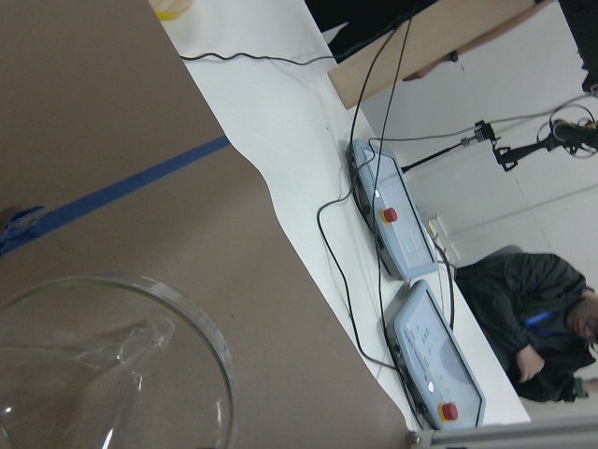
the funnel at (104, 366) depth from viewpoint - 24 centimeters
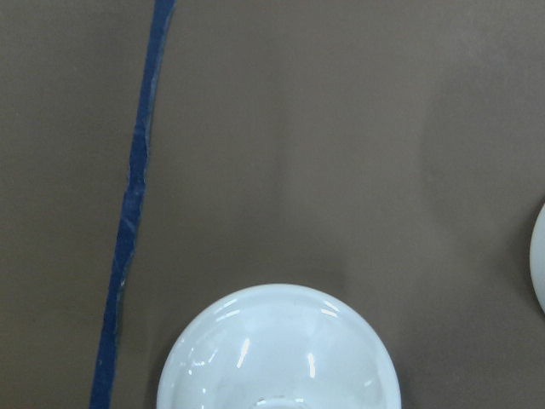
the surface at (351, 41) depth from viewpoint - 19 centimeters
